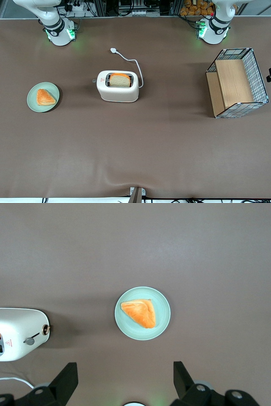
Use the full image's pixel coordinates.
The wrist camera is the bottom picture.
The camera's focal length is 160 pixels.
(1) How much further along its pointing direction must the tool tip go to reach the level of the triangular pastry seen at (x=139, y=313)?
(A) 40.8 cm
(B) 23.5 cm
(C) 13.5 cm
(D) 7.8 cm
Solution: A
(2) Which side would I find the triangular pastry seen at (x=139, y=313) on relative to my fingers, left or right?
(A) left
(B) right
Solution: B
